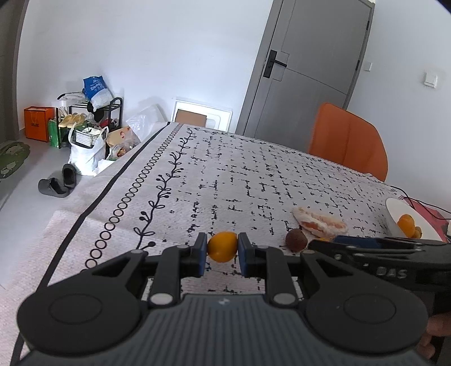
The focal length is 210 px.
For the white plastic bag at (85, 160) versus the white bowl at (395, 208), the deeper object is the white plastic bag.
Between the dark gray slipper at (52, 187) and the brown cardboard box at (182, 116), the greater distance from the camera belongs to the brown cardboard box.
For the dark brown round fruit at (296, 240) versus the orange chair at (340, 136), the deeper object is the orange chair.
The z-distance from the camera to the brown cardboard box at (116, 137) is 140.3 cm.
